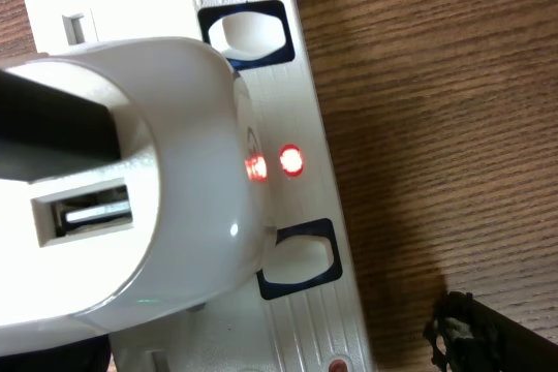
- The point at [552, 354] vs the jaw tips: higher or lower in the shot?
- The point at [552, 354] is lower in the shot.
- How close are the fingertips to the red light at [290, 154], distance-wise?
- 1.8 inches from the fingertips.
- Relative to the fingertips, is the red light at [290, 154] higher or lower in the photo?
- In the photo, the red light at [290, 154] appears higher than the fingertips.
